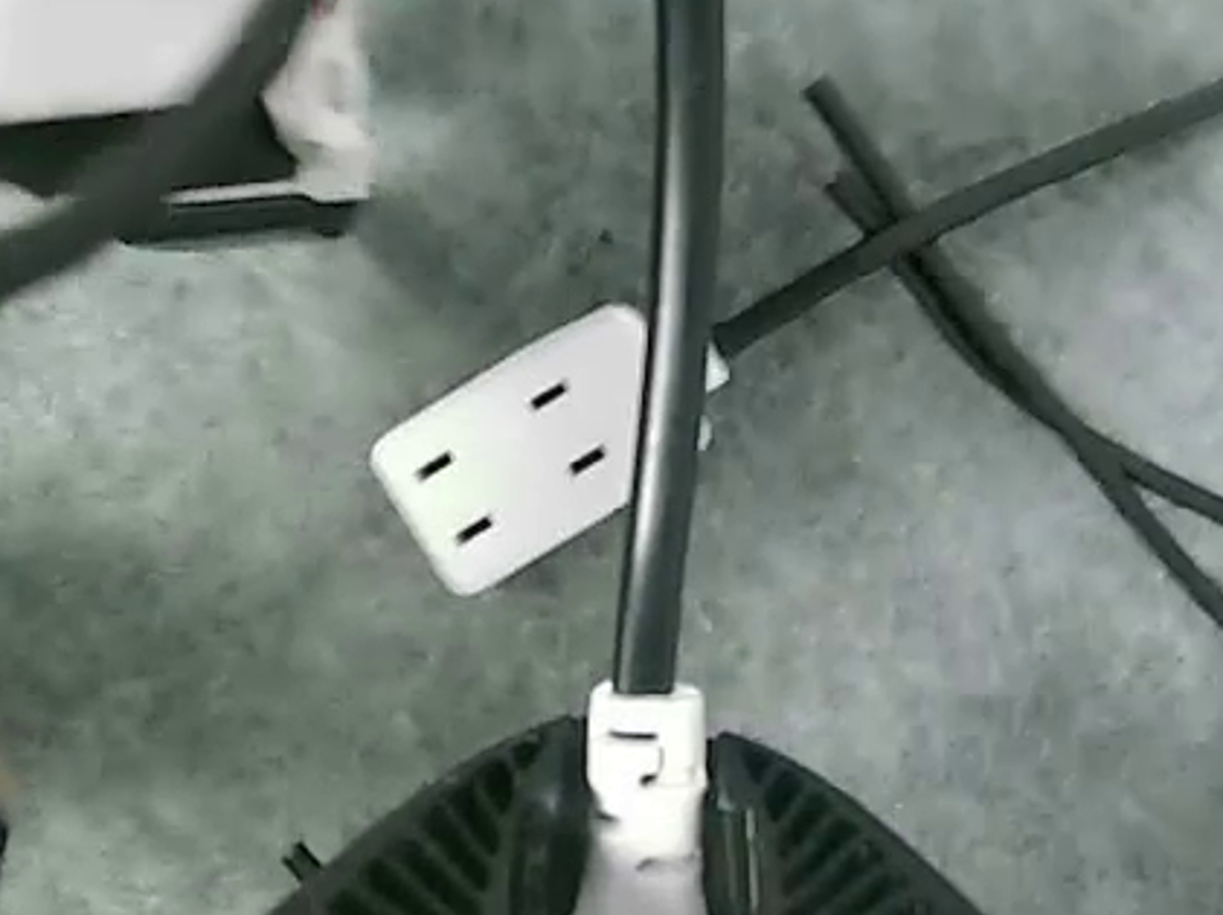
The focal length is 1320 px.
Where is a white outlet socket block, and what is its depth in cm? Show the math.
Position in the image: (515, 460)
Endpoints: (491, 367), (589, 526)
Size in the image = sqrt((589 - 491)^2 + (526 - 367)^2) = 187 px
Physical size: about 3.0 cm
Depth = focal length * physical size / size in the image = 1320 * 3.0 / 187 = 21.2 cm
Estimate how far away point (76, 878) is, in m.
0.226
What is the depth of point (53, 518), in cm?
22.5
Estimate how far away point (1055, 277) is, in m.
0.238
